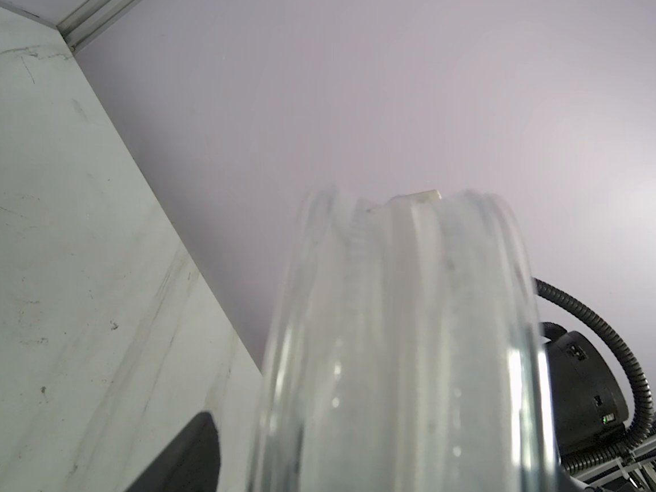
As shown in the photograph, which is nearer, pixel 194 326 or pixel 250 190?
pixel 194 326

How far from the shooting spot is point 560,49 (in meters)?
0.535

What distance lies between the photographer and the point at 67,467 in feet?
1.094

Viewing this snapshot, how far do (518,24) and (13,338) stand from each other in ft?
2.268

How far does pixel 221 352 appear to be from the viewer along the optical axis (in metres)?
0.573

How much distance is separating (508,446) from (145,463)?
41.0cm

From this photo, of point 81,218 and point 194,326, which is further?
point 194,326

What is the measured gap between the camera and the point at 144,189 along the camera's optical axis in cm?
59.5

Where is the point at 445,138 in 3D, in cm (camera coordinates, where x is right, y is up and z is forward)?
(18.8, 16.0, 58.9)

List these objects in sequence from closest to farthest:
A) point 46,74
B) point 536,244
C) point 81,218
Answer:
point 81,218, point 46,74, point 536,244

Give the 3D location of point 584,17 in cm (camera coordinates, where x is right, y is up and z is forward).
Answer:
(38.3, 31.9, 52.1)

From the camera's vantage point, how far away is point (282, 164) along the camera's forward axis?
2.096 feet

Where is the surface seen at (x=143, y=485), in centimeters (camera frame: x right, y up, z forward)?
(-3.4, -4.1, 7.8)

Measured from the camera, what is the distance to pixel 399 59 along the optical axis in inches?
22.74

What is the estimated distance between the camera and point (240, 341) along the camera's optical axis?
2.068 ft

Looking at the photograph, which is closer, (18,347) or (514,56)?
(18,347)

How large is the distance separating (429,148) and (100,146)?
479mm

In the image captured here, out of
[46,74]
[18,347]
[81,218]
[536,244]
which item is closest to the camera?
[18,347]

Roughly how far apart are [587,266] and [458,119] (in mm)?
304

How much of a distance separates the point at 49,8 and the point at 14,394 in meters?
0.543

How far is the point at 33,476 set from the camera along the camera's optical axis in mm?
311

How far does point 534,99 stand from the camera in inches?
21.86
